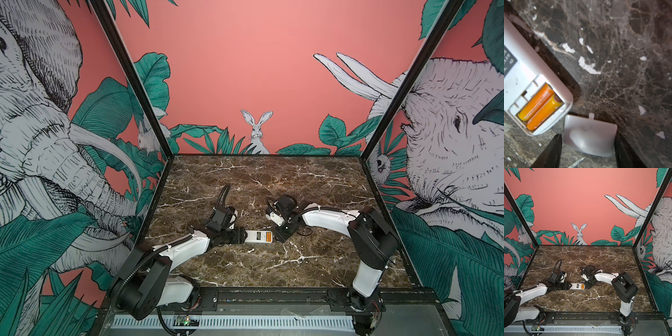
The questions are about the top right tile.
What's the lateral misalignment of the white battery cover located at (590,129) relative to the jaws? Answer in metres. 0.004 meters to the right
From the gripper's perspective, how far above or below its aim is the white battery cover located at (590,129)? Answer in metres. 0.014 meters up
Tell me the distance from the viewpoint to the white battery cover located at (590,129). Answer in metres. around 0.088 meters
